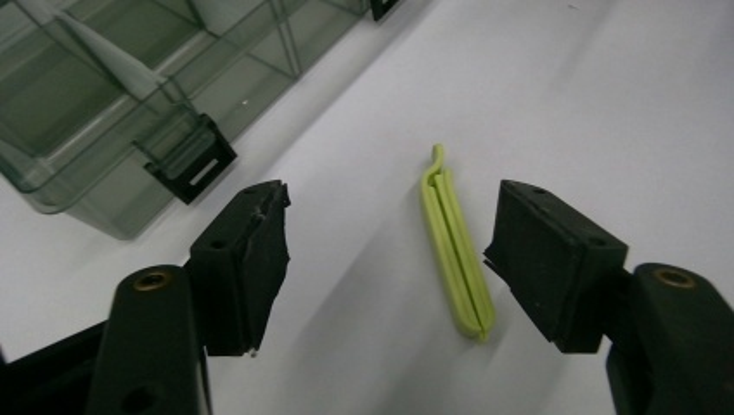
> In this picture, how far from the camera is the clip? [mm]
117
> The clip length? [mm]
58
